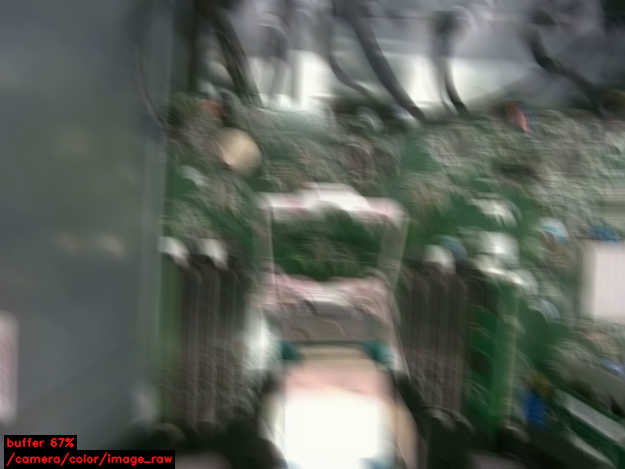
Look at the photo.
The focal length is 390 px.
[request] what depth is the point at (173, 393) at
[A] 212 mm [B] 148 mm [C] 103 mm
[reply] A
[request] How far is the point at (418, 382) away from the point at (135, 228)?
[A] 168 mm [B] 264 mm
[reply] A
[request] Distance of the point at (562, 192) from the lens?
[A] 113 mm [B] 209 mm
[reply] B
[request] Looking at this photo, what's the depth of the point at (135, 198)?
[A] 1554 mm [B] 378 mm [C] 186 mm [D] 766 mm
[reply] C
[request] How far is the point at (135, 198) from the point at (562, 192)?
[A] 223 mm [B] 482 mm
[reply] A
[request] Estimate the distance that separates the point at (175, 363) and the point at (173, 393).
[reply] 17 mm
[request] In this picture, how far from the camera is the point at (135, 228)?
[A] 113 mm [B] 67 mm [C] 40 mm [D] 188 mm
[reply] D
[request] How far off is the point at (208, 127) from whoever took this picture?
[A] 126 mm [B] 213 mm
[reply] B
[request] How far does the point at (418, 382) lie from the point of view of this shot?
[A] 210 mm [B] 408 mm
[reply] A
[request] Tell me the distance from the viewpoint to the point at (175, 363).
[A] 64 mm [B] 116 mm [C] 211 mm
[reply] C
